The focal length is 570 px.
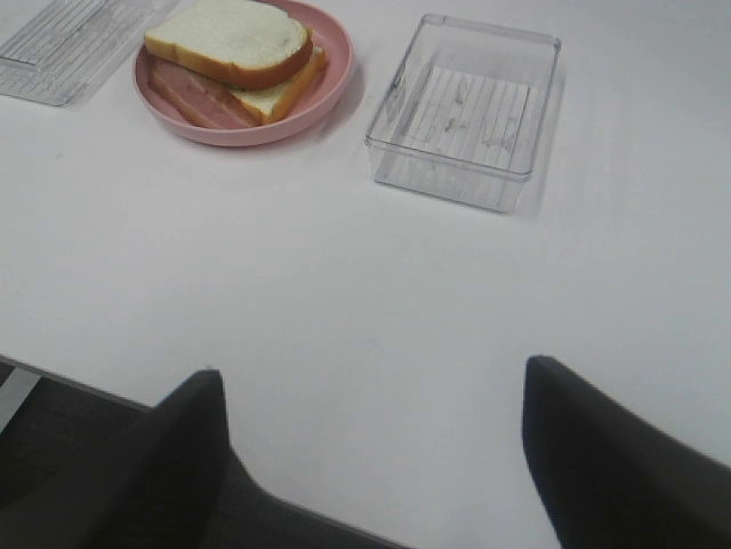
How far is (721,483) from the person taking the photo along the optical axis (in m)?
0.073

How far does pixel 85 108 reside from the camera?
539mm

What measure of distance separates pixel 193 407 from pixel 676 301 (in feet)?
1.330

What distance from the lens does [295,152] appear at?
506 mm

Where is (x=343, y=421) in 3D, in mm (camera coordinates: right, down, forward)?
(-14, 106, 360)

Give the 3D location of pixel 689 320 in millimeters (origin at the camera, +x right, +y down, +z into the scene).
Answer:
(227, 47, 406)

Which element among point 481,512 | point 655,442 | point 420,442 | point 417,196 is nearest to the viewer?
point 655,442

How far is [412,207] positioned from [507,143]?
0.116 meters

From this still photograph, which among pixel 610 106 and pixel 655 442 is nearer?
pixel 655 442

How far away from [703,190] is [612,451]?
0.474 m

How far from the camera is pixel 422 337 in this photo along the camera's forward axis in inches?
15.58

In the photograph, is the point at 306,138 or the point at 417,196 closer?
the point at 417,196

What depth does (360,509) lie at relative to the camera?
0.329 m

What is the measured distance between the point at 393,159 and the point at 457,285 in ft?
0.378

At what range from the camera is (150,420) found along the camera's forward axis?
0.308 ft

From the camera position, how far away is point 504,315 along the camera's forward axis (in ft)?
1.336

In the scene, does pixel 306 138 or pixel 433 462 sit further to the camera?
pixel 306 138

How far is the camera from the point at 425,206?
0.469 meters

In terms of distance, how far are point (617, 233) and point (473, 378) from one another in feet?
0.580

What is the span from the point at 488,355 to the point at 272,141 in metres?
0.269

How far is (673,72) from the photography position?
1.882 ft

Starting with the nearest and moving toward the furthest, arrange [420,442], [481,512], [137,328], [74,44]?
[481,512] → [420,442] → [137,328] → [74,44]

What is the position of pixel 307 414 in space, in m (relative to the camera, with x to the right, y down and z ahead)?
(-0.037, 0.102, 0.363)
